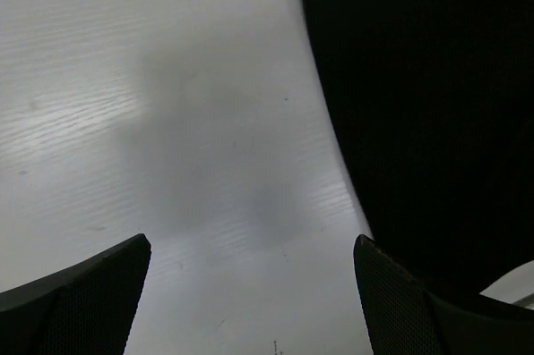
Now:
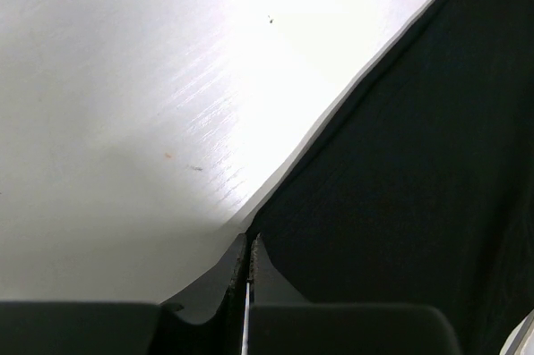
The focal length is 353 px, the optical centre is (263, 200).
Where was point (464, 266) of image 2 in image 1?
[475, 134]
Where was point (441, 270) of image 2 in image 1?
[449, 118]
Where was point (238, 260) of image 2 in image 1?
on the gripper
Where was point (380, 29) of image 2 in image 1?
out of view
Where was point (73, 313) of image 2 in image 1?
on the gripper
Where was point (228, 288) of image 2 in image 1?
on the gripper
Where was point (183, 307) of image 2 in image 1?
on the gripper
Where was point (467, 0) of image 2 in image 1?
out of view
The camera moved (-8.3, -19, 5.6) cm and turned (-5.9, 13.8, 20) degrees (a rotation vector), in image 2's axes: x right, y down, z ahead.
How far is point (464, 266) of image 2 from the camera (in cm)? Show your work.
Same point in image 1: (475, 134)
Lens distortion: small
With the camera's turn undone = (475, 134) rotated by (5.9, -13.8, -20) degrees = (341, 54)
Disparity in y = 54 - 266 = -212 px
Pixels from centre = 54 - 200 = -146 px
Depth = (focal length * move down - pixels from centre * move ahead) / disparity = (353 * (-19) - (-146) * 5.6) / (-212) = (-6707 - (-817.6)) / (-212) = -5889.4 / (-212) = 27.8 cm
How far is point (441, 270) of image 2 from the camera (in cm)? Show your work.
Same point in image 1: (449, 118)
Lens distortion: small
With the camera's turn undone = (449, 118) rotated by (5.9, -13.8, -20) degrees = (315, 45)
Disparity in y = 45 - 270 = -225 px
Pixels from centre = 45 - 200 = -155 px
Depth = (focal length * move down - pixels from centre * move ahead) / disparity = (353 * (-19) - (-155) * 5.6) / (-225) = (-6707 - (-868)) / (-225) = -5839 / (-225) = 26.0 cm
